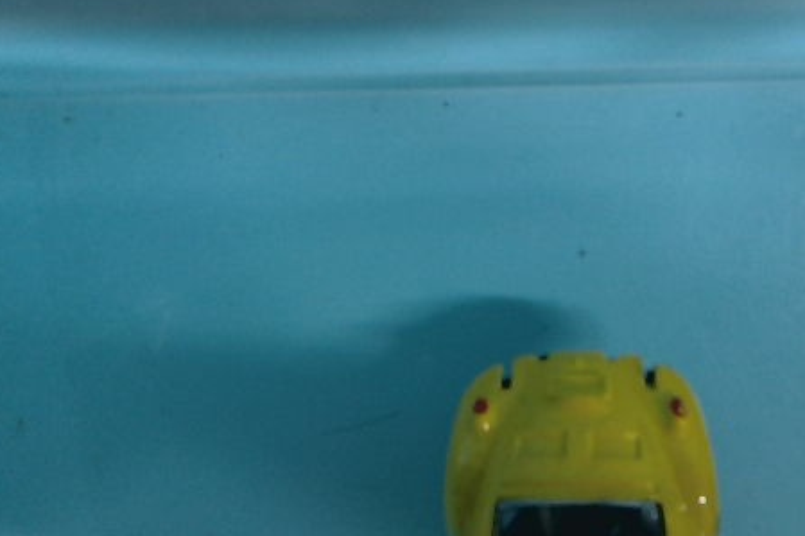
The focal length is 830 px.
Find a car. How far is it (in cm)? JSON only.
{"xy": [581, 490], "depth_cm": 11.9}
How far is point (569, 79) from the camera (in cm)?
15.7
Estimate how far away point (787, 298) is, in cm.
16.6
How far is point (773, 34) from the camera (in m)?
0.156
